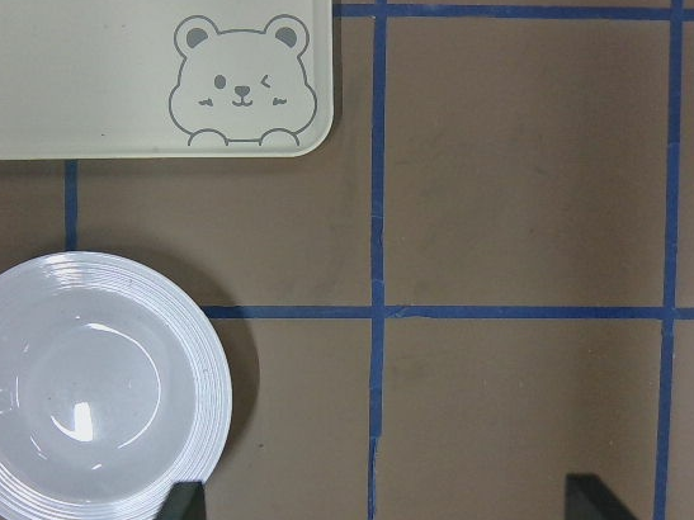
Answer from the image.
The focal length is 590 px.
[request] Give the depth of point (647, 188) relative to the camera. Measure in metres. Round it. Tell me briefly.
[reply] Point (647, 188) is at a depth of 0.48 m.
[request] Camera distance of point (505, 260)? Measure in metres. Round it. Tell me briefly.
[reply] Seen from the camera, point (505, 260) lies at a depth of 0.48 m.
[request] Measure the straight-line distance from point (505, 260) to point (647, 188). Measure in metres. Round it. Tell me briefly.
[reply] Straight-line distance, point (505, 260) to point (647, 188): 0.13 m.
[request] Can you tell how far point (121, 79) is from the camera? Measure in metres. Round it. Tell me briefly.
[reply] The distance between the lens and point (121, 79) is 0.46 m.
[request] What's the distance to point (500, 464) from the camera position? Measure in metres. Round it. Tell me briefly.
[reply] Along the camera's viewing axis, point (500, 464) is 0.48 m out.
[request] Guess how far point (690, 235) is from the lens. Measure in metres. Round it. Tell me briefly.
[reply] The distance between the lens and point (690, 235) is 0.48 m.
